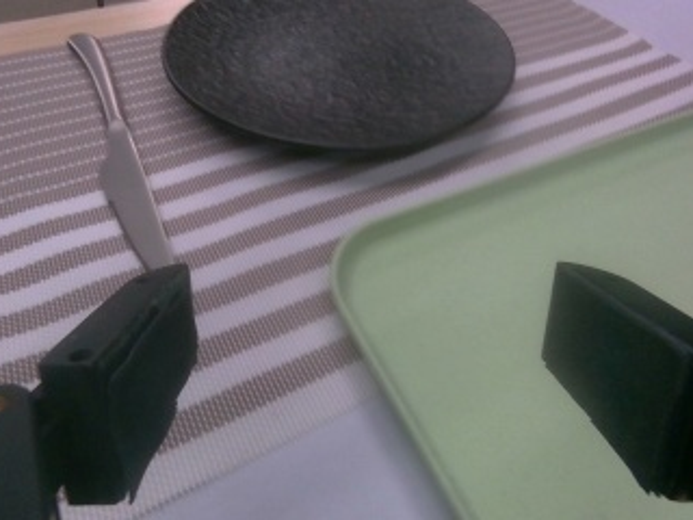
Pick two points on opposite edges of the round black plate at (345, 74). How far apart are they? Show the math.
Actual size: about 19.2 cm
Edge pixels: (167, 75), (512, 75)
Size in the image = 512 - 167 = 345 px
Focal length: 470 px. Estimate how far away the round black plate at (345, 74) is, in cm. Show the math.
Depth = focal length * actual size / size in the image = 470 * 19.2 / 345 = 26.2 cm
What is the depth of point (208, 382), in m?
0.173
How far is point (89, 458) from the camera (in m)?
0.066
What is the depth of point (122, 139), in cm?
24.5
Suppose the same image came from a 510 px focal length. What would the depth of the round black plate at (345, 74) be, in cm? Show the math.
Depth = focal length * actual size / size in the image = 510 * 19.2 / 345 = 28.4 cm
